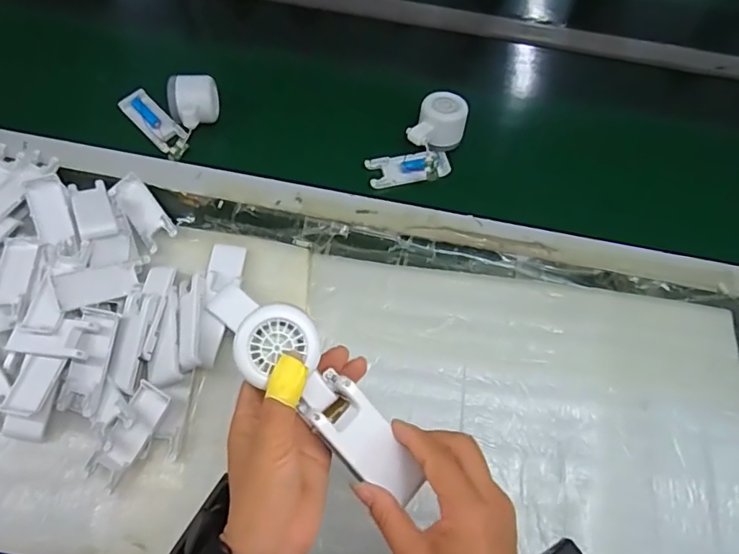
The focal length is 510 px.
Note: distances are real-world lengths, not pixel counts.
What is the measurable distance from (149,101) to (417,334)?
46.9 centimetres

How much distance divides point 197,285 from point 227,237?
0.256ft

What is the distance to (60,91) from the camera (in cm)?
156.1

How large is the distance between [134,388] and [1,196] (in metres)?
0.287

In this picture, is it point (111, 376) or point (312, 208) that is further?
point (312, 208)

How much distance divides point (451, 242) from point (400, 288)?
88mm

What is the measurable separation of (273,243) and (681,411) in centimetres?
48.6

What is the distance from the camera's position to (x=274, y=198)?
0.638m

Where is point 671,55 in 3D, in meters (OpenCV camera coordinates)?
(0.435, -0.319, 0.752)

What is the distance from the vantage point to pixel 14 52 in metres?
1.449

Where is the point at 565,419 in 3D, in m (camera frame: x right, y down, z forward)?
(0.207, 0.150, 0.553)

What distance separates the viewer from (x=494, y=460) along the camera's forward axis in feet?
1.779

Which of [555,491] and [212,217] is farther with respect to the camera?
[212,217]

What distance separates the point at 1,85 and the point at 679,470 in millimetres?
1885

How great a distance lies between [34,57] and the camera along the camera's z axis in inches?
58.09

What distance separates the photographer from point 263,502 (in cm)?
30.2

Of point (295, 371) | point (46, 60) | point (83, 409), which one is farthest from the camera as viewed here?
point (46, 60)

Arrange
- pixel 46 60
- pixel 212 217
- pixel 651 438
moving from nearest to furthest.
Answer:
1. pixel 651 438
2. pixel 212 217
3. pixel 46 60

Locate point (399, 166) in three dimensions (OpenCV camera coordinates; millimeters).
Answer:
(37, -142, 659)

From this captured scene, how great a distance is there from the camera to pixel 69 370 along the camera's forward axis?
20.16 inches

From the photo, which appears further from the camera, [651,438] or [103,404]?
[651,438]

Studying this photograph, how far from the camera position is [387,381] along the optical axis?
56.4cm

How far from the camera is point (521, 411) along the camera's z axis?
55.5 cm
